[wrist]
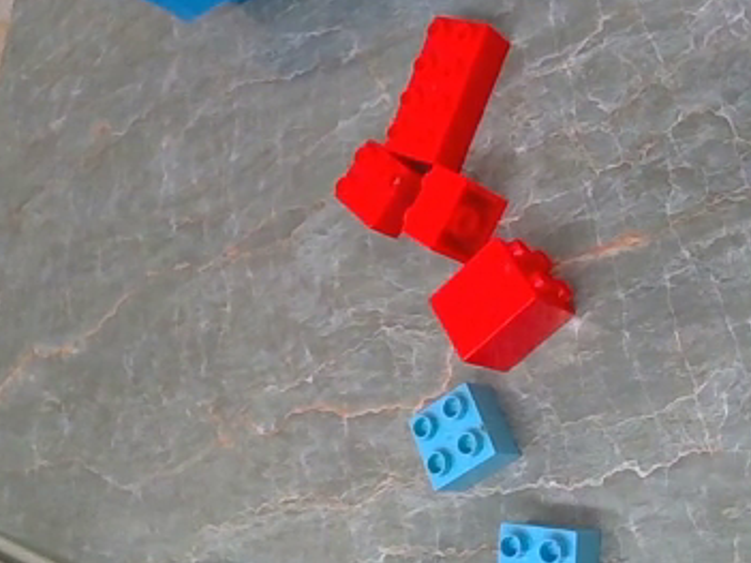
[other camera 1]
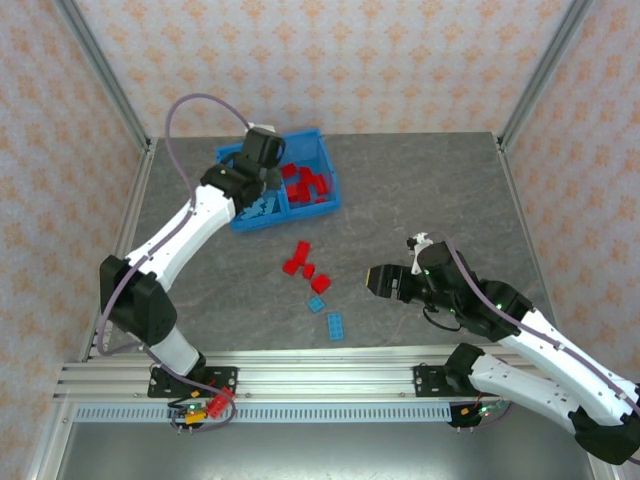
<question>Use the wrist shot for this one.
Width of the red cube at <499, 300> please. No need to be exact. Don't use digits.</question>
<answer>five centimetres</answer>
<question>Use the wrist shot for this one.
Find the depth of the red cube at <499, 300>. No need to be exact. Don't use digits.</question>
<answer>thirty-one centimetres</answer>
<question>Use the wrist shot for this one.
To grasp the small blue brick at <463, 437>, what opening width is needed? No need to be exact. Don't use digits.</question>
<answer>four centimetres</answer>
